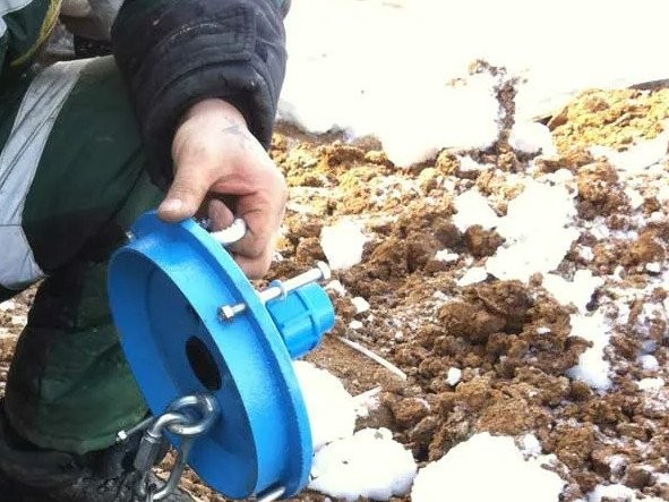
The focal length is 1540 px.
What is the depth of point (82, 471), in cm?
130.1
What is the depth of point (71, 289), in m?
1.220
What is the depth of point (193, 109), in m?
1.060
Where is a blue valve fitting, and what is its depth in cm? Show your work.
Location: (222, 352)
Edge pixels: (145, 214), (299, 491)
Size in pixels = sqrt((299 - 145)^2 + (491 - 214)^2) = 317 px
True size ≈ 18.4 cm
Distance = focal length * true size / size in pixels = 1540 * 18.4 / 317 = 89.4 cm
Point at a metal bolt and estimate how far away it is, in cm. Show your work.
Location: (294, 283)
Edge pixels: (262, 297), (329, 269)
Size in pixels = sqrt((329 - 262)^2 + (297 - 269)^2) = 73 px
True size ≈ 4.3 cm
Distance = focal length * true size / size in pixels = 1540 * 4.3 / 73 = 90.7 cm
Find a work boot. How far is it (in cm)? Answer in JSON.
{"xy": [75, 487], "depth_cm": 129.5}
